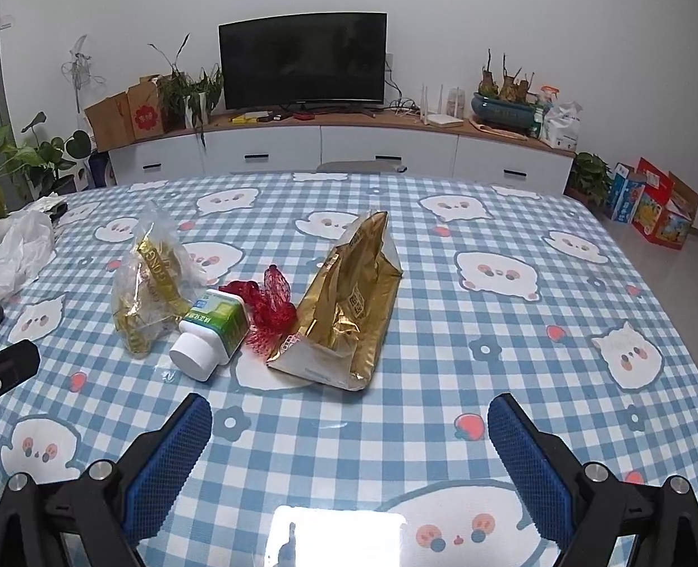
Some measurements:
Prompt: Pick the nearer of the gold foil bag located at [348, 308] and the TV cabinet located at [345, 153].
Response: The gold foil bag sits closer.

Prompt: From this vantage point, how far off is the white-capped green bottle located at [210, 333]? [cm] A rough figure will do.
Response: Roughly 24 centimetres.

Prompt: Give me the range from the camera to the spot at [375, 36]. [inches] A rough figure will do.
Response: 46 inches, roughly.

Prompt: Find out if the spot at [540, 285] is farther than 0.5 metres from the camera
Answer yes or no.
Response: no

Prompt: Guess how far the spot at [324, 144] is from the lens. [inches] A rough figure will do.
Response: Somewhere near 54 inches.

